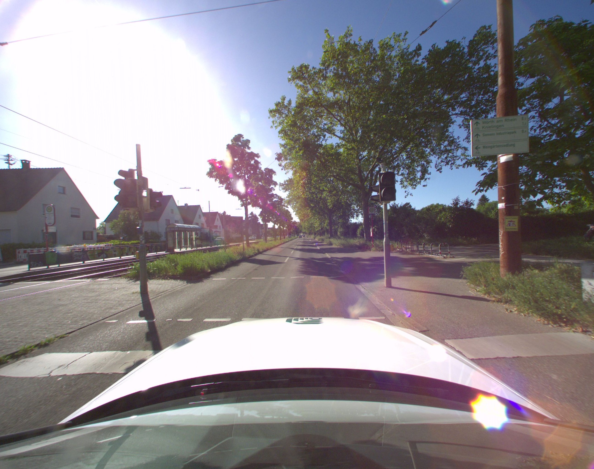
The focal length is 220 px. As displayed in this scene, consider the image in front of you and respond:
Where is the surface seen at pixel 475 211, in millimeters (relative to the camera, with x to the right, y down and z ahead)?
(13096, -1568, 16651)

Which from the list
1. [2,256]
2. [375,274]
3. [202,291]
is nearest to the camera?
[202,291]

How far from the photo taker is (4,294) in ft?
19.7

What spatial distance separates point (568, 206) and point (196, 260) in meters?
23.0

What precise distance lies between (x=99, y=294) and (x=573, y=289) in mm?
9501

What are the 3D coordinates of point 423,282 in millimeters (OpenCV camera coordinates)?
(3370, 1351, 6133)

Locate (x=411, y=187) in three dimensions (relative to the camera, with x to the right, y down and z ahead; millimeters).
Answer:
(10200, -4166, 20520)

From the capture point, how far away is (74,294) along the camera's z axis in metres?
5.88

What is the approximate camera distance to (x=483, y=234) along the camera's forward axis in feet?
54.8

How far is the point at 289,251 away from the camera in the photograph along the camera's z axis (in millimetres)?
20789

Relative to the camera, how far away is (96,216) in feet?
109

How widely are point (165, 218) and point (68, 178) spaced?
19898mm

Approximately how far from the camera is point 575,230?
17.1 metres

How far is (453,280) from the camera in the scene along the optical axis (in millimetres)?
6083

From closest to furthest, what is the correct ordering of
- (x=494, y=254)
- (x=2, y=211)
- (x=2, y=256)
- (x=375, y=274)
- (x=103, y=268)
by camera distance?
(x=375, y=274) → (x=494, y=254) → (x=103, y=268) → (x=2, y=256) → (x=2, y=211)

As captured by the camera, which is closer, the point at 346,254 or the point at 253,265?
the point at 253,265

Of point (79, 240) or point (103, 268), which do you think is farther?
point (79, 240)

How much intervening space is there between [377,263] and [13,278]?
15807mm

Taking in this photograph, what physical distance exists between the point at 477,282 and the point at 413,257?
628cm

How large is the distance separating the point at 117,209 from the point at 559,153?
6422cm

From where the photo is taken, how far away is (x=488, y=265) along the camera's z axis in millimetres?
5581

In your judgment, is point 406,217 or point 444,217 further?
point 406,217

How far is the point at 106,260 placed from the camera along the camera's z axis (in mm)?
15514
